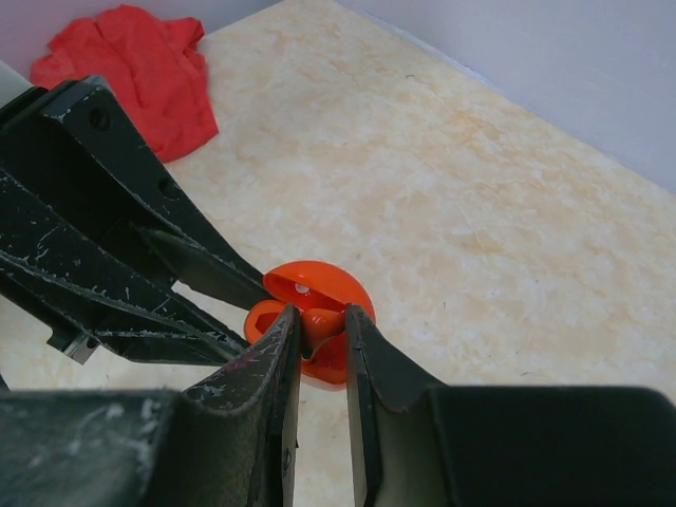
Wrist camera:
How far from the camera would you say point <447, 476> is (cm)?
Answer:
4.3 cm
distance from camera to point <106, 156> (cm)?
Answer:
14.2 cm
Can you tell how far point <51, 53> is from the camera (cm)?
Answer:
58.6 cm
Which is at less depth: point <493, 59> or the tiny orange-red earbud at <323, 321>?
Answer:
The tiny orange-red earbud at <323, 321>
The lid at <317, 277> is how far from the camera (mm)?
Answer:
152 mm
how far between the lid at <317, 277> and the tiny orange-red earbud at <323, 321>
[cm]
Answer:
1.7 cm
